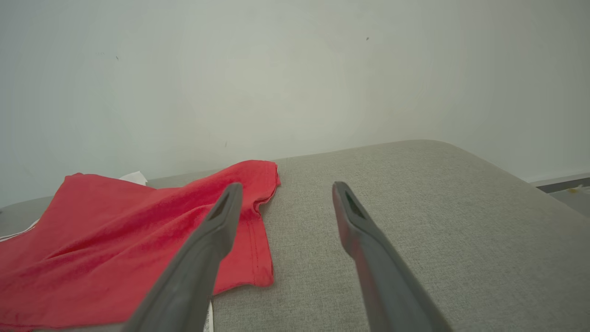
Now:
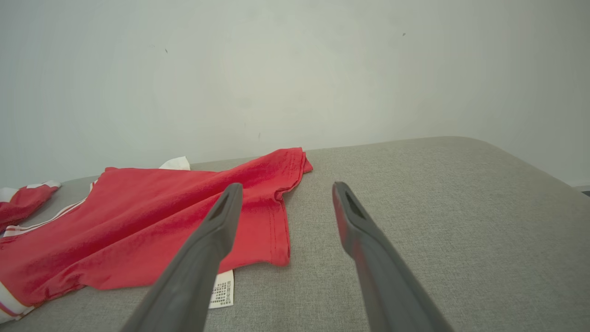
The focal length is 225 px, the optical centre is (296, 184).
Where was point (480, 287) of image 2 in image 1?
[451, 315]
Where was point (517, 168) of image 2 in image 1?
[483, 173]
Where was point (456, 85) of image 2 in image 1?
[421, 87]
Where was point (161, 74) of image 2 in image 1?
[111, 83]
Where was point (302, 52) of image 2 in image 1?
[264, 57]
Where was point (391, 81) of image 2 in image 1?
[357, 86]
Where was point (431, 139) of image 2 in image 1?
[399, 144]
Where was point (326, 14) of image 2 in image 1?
[287, 17]
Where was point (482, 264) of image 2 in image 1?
[453, 286]
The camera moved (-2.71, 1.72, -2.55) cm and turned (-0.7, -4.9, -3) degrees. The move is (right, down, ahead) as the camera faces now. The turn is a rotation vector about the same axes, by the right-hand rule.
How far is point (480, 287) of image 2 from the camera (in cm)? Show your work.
Match in image 1: (451, 315)
Lens distortion: small
With the camera's turn undone = (451, 315) rotated by (0.7, 4.9, 3) degrees = (472, 329)
Disparity in y = 329 − 287 = 42 px
Pixels from centre = 329 − 184 = 145 px
Depth = (focal length × move down − pixels from centre × move ahead) / disparity = (225 × 1.72 − 145 × (-2.55)) / 42 = (387 − (-369.75)) / 42 = 756.75 / 42 = 18.0 cm
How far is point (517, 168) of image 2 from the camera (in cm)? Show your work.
Match in image 1: (483, 173)
Lens distortion: too large to triangulate
Depth ≈ 32.3 cm
